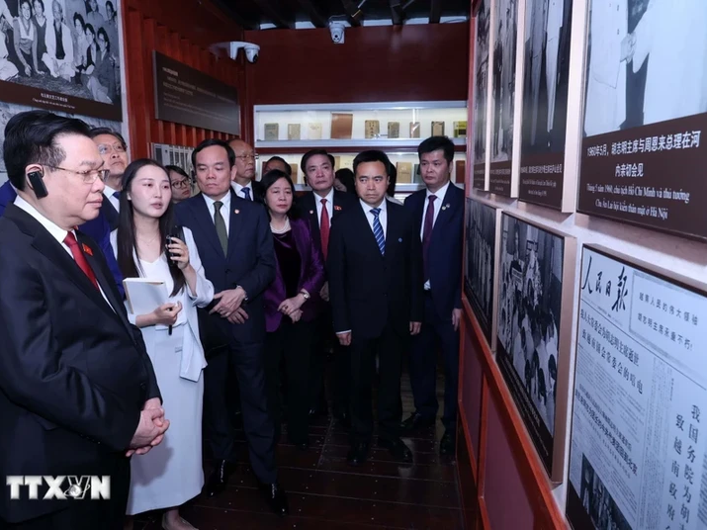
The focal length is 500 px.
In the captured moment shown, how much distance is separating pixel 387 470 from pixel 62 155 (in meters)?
2.49

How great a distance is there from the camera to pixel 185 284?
90.1 inches

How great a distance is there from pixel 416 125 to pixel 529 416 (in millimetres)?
5211

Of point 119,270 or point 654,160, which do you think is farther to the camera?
point 119,270

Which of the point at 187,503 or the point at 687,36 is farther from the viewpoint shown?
the point at 187,503

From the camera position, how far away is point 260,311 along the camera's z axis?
2.77 meters

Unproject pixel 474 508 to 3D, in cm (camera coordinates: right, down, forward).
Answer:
(53, 107, 222)

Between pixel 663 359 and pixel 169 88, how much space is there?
4390 mm

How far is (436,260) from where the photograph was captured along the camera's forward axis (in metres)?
3.18

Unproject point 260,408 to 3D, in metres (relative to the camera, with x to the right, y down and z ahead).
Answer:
(-0.49, 0.76, 2.66)

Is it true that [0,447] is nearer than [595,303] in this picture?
No

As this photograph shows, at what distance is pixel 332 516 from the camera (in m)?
2.63

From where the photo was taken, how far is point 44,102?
280 centimetres

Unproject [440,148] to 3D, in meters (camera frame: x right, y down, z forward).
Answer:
(0.55, -0.74, 3.21)

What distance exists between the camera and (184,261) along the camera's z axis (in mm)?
2251

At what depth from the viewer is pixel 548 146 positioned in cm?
102

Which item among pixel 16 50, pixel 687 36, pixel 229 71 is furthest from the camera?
pixel 229 71

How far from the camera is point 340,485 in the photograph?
2911mm

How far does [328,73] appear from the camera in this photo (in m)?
6.06

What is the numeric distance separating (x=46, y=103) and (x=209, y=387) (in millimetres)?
1854

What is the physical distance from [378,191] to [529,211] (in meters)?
1.72

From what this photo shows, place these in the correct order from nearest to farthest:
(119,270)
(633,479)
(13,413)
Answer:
(633,479)
(13,413)
(119,270)

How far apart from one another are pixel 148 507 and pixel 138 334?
944 millimetres
